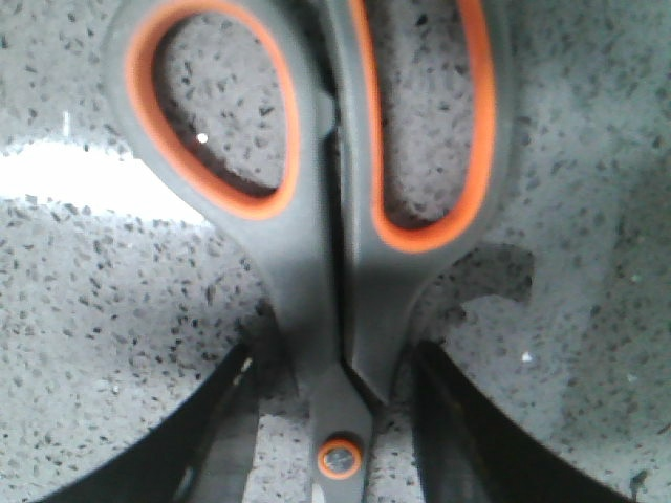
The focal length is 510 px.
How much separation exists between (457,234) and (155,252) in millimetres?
68

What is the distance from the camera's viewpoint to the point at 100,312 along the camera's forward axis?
12.1cm

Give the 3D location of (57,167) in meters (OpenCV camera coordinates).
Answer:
(-0.061, -0.016, 0.111)

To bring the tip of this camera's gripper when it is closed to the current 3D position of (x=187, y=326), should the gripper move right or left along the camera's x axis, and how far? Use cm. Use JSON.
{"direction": "left", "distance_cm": 3.7}

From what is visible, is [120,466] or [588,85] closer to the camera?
[120,466]

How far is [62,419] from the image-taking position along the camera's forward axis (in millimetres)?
129

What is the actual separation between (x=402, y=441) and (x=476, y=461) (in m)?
0.066

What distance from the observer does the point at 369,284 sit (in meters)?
0.111

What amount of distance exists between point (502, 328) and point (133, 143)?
0.094 metres

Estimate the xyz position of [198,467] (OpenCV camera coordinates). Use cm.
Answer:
(-1.9, 3.1, 7.1)

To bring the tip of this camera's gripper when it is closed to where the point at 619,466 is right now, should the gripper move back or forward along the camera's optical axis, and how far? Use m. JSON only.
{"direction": "forward", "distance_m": 0.022}

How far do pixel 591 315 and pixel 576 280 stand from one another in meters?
0.011

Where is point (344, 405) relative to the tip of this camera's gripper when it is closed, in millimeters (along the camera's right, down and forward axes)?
(0, 7, 5)

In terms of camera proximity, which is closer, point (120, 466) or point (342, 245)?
point (120, 466)

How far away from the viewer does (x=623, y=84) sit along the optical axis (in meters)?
0.111

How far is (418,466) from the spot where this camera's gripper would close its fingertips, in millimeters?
24

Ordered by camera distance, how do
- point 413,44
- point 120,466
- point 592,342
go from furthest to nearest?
point 592,342, point 413,44, point 120,466

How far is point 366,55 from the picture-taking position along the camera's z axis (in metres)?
0.100

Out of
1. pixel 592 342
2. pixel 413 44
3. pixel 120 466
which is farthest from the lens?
pixel 592 342

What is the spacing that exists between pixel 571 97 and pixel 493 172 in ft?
0.083

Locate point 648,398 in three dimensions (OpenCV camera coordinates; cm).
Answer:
(8.0, 4.1, 13.3)

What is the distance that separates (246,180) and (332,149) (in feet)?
0.069

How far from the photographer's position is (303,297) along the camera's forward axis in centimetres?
11.2

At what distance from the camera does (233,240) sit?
109 mm

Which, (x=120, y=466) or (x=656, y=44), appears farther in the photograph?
(x=656, y=44)

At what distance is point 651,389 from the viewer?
0.435 ft

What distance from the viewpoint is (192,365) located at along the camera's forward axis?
0.126 m
